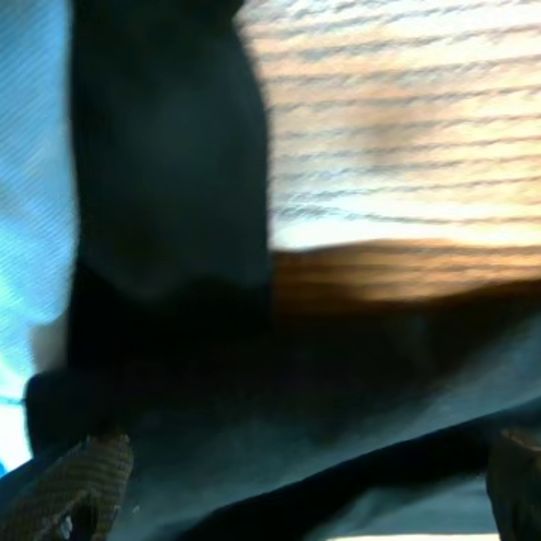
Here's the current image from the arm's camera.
Q: Relative to my gripper, is the dark cloth at (504, 347) on the left or the right? Reply in plain English.
A: Relative to my fingers, the dark cloth at (504, 347) is on my right.
Q: What is the projected distance from the fingertips to the dark cloth at (504, 347) along the approach direction, in centimeters? Reply in plain English.
A: Along where the gripper points, the separation between its tips and the dark cloth at (504, 347) is 4.5 cm.
